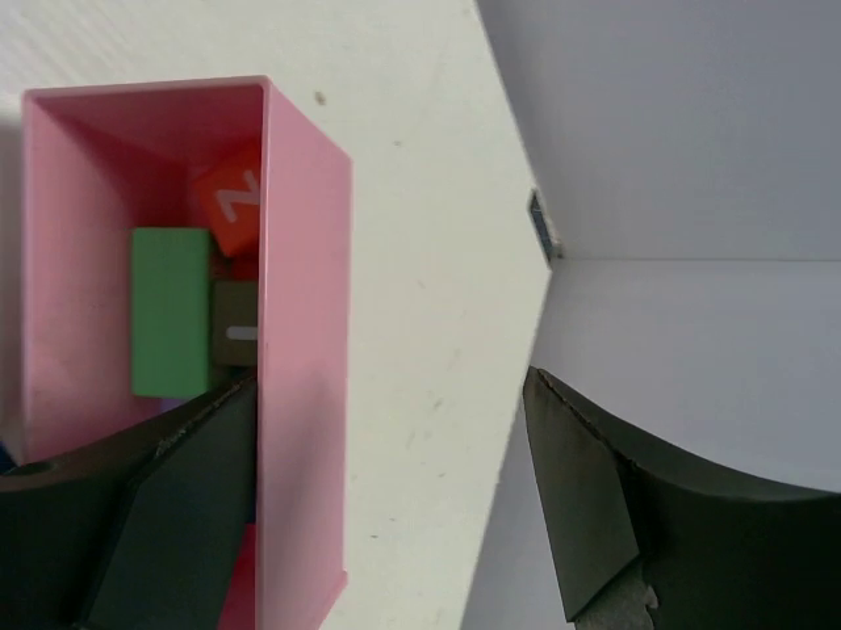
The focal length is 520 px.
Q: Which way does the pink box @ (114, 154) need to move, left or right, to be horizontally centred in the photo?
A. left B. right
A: B
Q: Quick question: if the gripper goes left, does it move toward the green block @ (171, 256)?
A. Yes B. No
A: A
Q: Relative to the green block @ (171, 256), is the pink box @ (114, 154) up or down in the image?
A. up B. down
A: A
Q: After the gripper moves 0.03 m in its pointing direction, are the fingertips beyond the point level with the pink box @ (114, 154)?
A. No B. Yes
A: A
